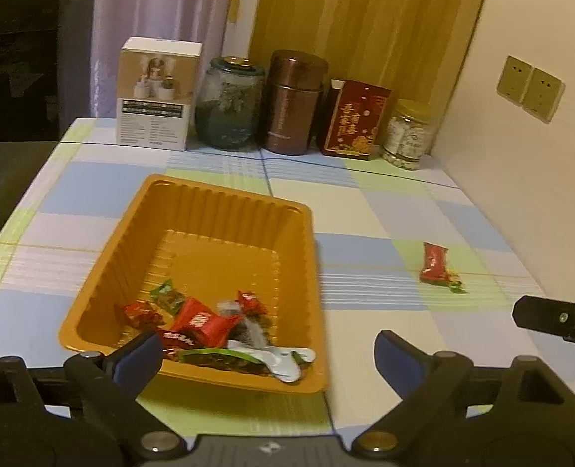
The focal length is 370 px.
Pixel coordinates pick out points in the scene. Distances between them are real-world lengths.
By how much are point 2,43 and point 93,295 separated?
28.76 inches

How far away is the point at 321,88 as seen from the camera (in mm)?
677

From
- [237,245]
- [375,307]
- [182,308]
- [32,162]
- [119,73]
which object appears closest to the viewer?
[182,308]

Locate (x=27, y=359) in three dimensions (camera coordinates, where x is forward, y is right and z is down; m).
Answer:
(0.271, -0.242, 0.117)

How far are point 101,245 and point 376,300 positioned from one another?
0.347 m

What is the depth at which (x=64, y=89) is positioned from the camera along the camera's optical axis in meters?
0.711

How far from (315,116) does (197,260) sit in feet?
1.362

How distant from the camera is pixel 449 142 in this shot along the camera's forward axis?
84.1 cm

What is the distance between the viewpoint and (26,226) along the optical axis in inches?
15.81

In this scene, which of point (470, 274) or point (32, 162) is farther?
point (32, 162)

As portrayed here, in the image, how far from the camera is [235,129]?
0.665 m

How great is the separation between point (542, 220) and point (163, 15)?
146.0 centimetres

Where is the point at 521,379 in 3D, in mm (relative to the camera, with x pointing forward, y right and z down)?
(75, 60, 36)

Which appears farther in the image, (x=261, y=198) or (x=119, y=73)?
(x=119, y=73)

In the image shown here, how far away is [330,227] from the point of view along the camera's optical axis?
55.7cm

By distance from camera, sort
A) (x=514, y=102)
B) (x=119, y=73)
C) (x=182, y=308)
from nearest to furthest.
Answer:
1. (x=182, y=308)
2. (x=119, y=73)
3. (x=514, y=102)

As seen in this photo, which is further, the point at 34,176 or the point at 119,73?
the point at 34,176

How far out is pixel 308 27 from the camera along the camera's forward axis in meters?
0.666

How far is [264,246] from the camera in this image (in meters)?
0.485

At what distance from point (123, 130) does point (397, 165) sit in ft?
1.876

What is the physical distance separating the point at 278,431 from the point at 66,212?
0.389 metres

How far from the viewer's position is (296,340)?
0.331 meters

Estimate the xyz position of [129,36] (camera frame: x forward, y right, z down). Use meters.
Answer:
(1.302, -0.648, -0.834)
